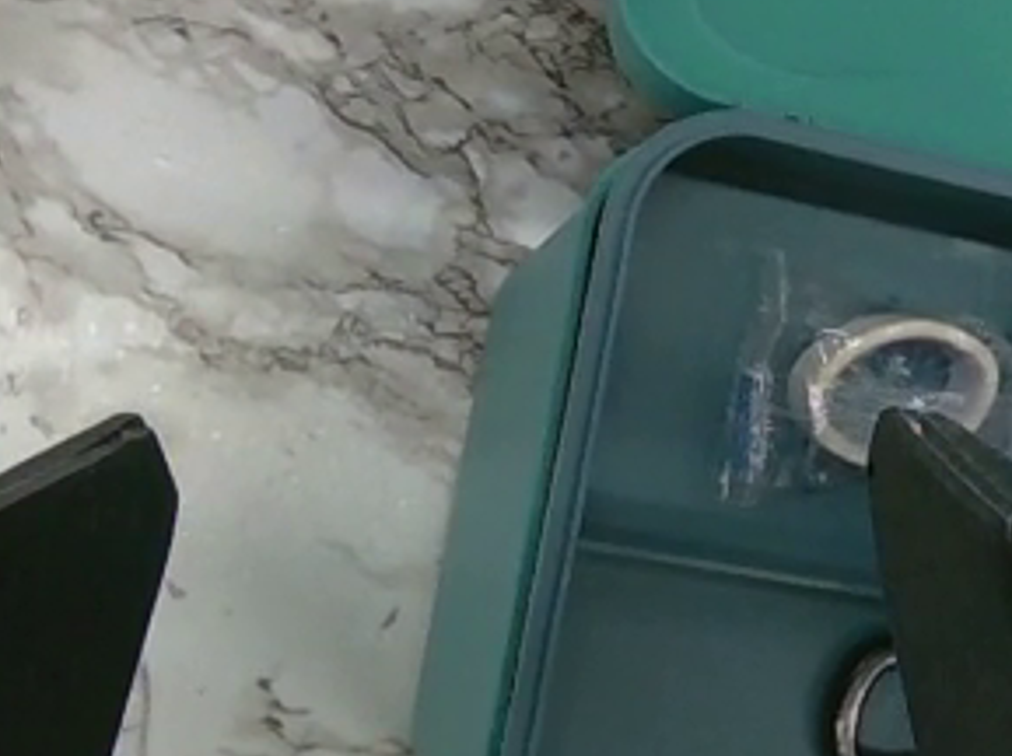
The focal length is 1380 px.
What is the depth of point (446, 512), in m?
0.367
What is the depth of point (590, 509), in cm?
26.3
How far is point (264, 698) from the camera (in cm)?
35.0
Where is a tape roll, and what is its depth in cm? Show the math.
Location: (838, 355)
Edge pixels: (801, 413), (989, 347)
Size in pixels = √((989 − 801)² + (413 − 347)²) = 199 px
True size ≈ 3.8 cm
Distance = focal length × true size ÷ size in pixels = 1380 × 3.8 ÷ 199 = 26.4 cm
